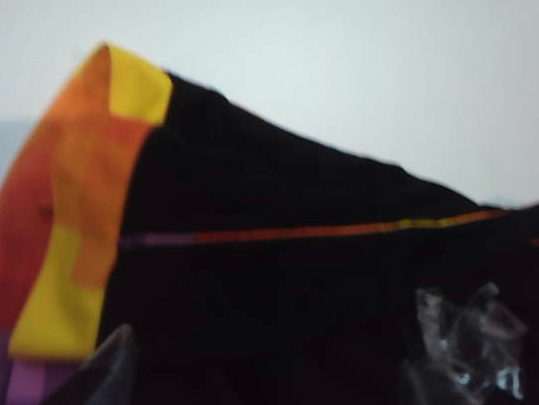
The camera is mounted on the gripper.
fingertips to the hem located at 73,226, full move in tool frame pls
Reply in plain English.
It's 92 millimetres to the left, 37 millimetres down and 92 millimetres forward in the gripper's frame.

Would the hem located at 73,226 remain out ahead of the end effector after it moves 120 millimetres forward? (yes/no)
No

